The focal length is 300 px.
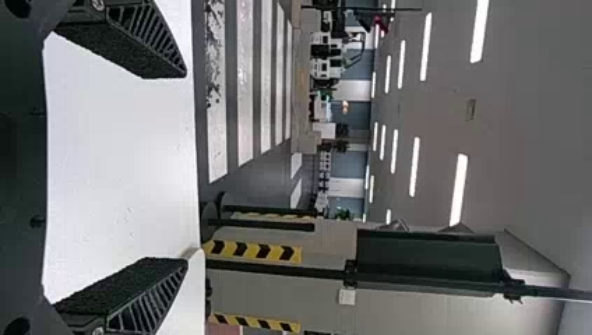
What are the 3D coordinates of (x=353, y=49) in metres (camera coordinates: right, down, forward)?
(1.995, -4.382, 11.349)

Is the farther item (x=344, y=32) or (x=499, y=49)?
(x=344, y=32)

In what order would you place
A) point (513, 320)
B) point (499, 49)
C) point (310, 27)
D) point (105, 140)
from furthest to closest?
point (310, 27) → point (499, 49) → point (513, 320) → point (105, 140)

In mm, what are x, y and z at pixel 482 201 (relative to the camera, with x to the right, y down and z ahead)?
(2034, 398, 3376)

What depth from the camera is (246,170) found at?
3.508 meters

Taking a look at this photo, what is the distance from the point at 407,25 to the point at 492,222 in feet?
19.889

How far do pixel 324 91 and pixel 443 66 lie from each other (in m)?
4.798

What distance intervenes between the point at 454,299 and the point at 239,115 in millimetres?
2535

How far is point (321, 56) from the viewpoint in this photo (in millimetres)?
8786

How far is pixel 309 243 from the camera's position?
2.523 m

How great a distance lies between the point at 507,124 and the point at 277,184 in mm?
3535

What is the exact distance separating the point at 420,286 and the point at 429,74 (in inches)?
201.03

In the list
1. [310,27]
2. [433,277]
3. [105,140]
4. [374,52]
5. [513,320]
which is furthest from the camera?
[374,52]

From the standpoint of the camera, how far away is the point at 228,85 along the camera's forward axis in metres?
2.802

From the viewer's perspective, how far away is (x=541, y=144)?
2.469 m

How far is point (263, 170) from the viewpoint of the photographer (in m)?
4.321

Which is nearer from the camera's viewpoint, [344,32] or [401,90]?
[401,90]

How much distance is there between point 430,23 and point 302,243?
17.201 feet

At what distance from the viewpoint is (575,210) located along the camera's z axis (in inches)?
81.55

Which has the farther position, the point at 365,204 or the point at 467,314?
the point at 365,204

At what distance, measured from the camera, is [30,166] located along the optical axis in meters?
0.096

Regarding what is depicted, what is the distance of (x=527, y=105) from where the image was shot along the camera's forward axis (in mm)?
2682

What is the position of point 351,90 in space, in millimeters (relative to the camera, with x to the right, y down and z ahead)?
(1859, -2813, 11185)
